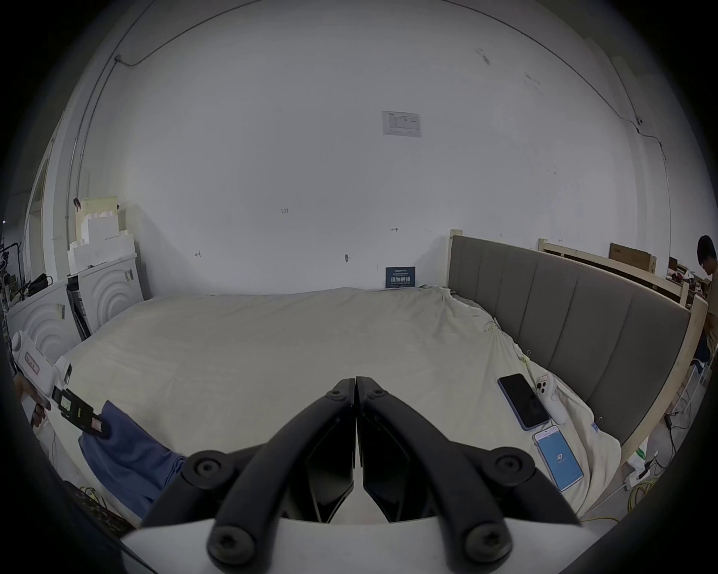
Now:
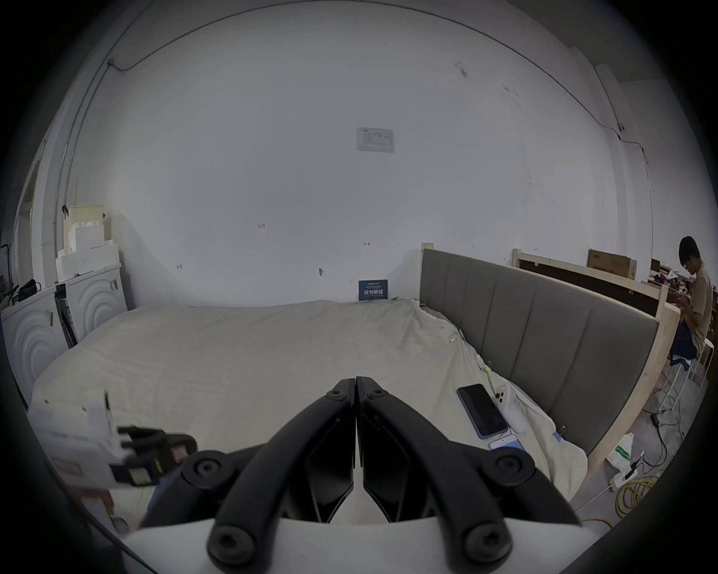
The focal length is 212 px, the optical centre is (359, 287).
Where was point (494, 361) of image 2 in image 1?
[532, 350]
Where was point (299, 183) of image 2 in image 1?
[323, 167]
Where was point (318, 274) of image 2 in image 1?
[342, 260]
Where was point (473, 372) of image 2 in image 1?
[512, 362]
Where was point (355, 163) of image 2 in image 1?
[381, 147]
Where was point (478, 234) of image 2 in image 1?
[505, 222]
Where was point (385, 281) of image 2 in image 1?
[412, 268]
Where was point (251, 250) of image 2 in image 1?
[273, 236]
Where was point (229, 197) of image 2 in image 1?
[250, 182]
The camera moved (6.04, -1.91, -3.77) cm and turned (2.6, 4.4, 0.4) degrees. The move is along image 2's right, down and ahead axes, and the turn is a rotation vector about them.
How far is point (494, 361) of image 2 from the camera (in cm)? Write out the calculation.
In image 1: (532, 350)
Lens distortion: too large to triangulate
Depth ≈ 54.2 cm
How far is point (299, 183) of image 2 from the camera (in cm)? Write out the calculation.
In image 1: (323, 167)
Lens distortion: too large to triangulate
Depth ≈ 108.5 cm
